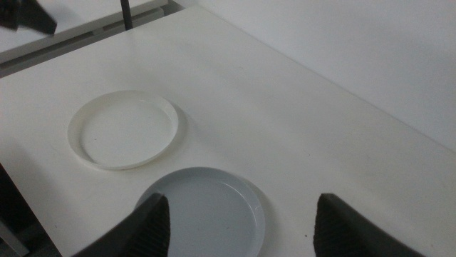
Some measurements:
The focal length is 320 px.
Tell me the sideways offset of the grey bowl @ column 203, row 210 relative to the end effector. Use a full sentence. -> The side-to-side move that centers the gripper on the grey bowl @ column 203, row 210 is 4.5 centimetres left.
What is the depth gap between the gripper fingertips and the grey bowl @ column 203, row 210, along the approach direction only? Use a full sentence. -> Projected onto the approach axis, the distance from the fingertips to the grey bowl @ column 203, row 210 comes to 31.5 centimetres.
